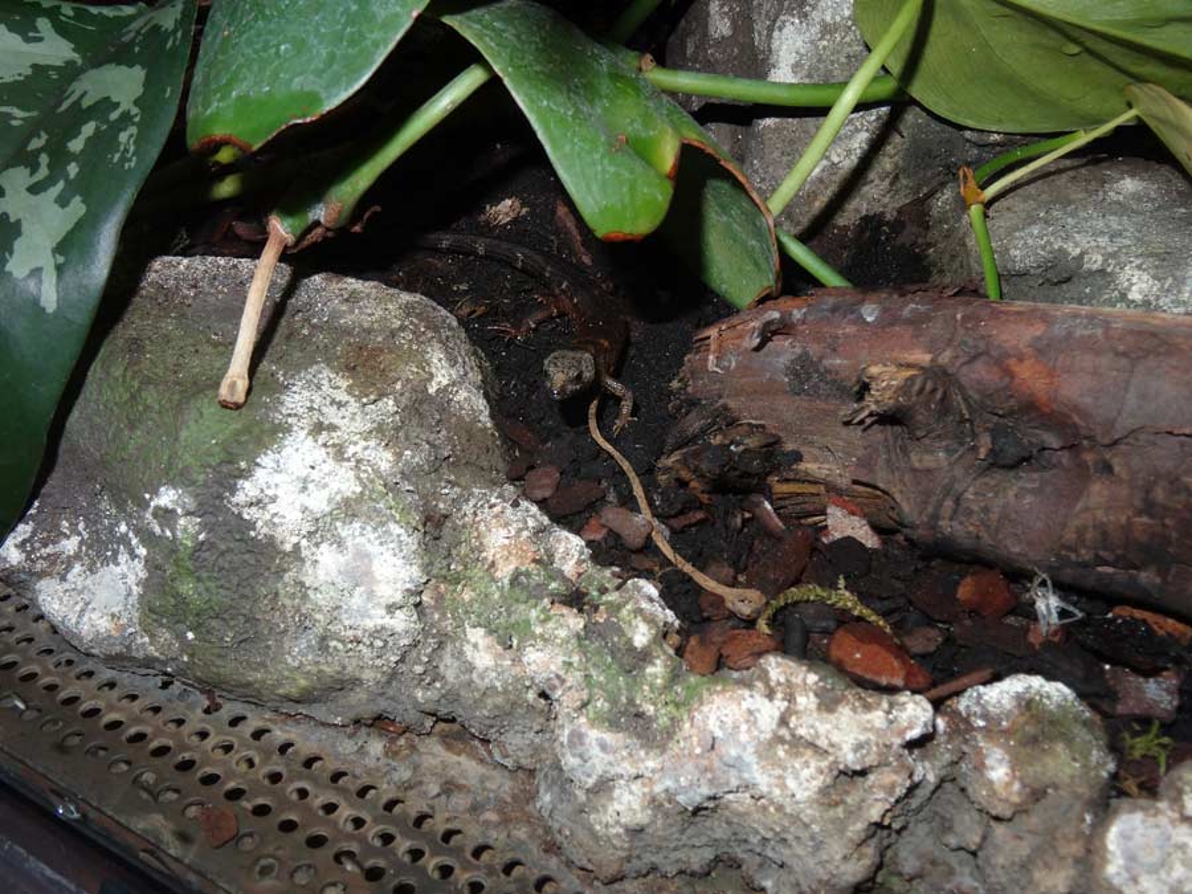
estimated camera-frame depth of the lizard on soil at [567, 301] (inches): 18
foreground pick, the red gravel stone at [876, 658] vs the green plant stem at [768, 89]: red gravel stone
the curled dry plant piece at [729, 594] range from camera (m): 0.34
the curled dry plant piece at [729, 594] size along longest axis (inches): 3
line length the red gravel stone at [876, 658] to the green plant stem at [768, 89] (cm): 21
